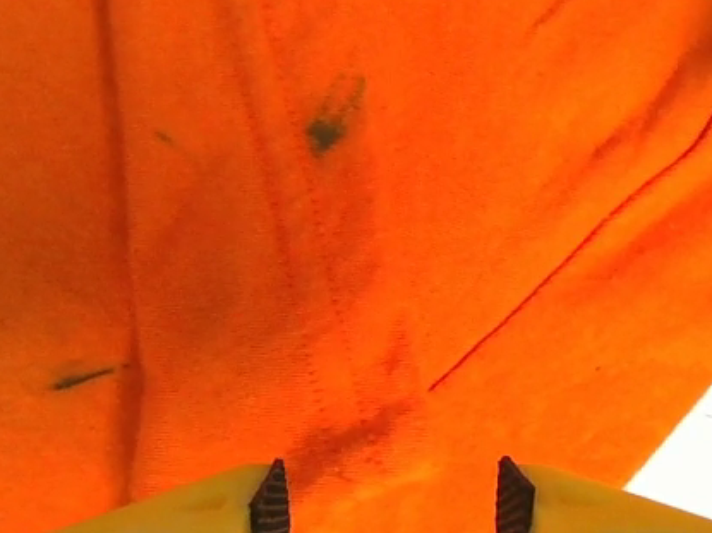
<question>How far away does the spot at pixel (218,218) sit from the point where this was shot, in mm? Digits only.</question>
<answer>122</answer>
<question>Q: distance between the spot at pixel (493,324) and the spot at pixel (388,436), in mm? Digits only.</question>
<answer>31</answer>
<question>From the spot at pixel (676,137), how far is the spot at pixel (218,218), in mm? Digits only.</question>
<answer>92</answer>
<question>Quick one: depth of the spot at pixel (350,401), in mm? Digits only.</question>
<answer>133</answer>
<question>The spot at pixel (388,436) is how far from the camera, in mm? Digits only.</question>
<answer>135</answer>
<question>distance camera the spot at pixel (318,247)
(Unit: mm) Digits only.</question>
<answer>127</answer>
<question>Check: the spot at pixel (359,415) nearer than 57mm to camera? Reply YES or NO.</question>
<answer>NO</answer>
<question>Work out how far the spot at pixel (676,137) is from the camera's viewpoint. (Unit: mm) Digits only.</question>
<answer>133</answer>
